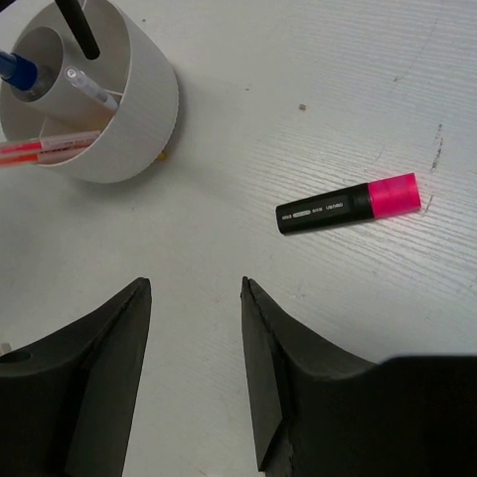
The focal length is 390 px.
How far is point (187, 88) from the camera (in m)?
0.378
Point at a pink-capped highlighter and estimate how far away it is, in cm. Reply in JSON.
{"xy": [394, 196], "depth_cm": 27.7}
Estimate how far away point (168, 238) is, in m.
0.372
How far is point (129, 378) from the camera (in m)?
0.114
